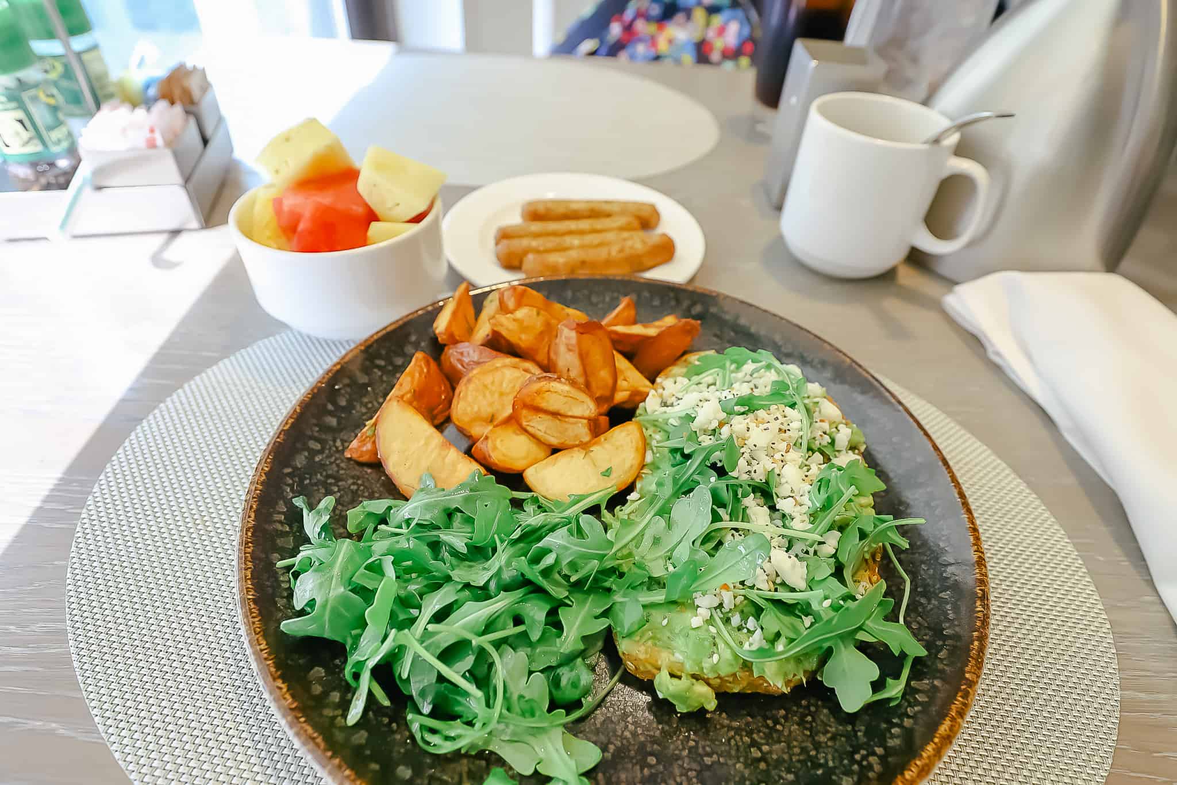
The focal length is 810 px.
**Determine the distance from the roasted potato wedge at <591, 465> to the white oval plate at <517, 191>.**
27.6 cm

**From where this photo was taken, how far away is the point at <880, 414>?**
36.0 cm

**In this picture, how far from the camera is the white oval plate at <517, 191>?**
54.4 cm

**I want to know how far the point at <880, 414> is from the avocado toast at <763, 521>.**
9.2 cm

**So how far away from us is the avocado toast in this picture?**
30.6 cm

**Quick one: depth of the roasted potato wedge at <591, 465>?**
32.8 cm

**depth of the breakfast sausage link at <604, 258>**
48.0 cm

